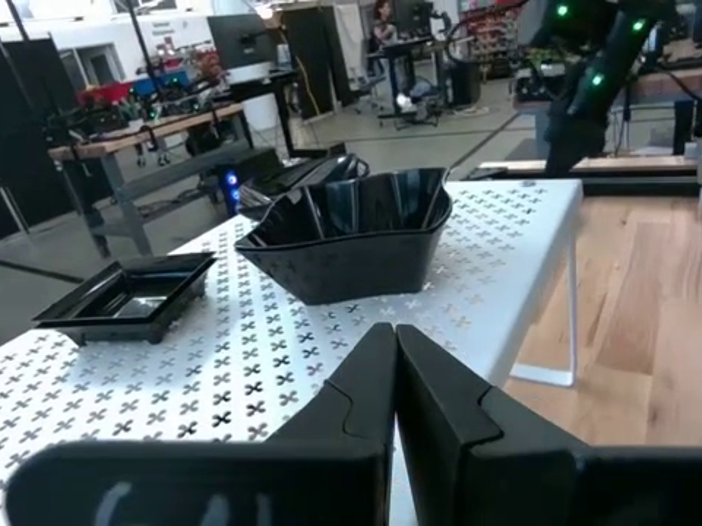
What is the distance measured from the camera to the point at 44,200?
157.28 inches

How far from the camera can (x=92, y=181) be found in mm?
3477

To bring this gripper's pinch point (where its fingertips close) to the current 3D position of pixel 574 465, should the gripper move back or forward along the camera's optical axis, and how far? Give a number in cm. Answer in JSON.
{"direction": "back", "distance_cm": 7.2}

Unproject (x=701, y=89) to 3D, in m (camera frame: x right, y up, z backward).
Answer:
(1.083, 0.536, -1.440)

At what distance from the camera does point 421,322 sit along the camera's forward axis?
192 mm

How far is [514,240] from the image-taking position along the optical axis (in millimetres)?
242

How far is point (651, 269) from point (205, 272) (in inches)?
17.77

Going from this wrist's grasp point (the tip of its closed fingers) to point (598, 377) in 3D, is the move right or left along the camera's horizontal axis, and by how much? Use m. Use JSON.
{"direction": "right", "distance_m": 0.173}

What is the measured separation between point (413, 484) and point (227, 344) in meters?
0.138

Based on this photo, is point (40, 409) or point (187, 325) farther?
point (187, 325)

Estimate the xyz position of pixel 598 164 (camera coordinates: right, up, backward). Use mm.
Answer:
(396, 158, -750)

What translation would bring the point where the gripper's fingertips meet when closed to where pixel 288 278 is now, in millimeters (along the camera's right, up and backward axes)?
(-38, 13, -97)

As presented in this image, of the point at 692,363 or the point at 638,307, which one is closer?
the point at 692,363

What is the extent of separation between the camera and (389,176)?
0.259 metres

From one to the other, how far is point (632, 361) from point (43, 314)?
0.393m

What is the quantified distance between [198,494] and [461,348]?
0.147 metres

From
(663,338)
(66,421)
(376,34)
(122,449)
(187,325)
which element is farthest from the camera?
(376,34)

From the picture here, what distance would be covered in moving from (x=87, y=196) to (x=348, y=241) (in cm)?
383.4

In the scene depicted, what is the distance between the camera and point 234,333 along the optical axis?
0.212m

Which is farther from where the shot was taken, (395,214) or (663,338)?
(663,338)

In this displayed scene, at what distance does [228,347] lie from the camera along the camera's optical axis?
0.203 meters

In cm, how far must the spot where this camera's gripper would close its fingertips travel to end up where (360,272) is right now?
9.7

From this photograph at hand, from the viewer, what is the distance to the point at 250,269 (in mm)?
275

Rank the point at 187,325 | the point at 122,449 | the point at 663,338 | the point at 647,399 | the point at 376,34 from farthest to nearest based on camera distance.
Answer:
the point at 376,34 > the point at 663,338 > the point at 647,399 > the point at 187,325 > the point at 122,449

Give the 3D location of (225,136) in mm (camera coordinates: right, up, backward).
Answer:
(-987, 998, -3752)

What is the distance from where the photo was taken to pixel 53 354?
0.225 meters

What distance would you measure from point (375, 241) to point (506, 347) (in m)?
0.065
